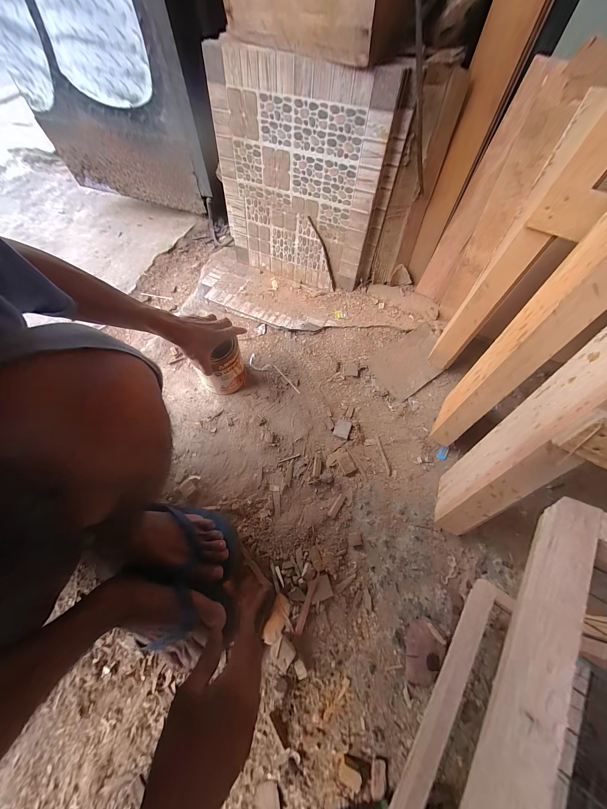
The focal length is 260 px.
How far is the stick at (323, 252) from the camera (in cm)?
68.9
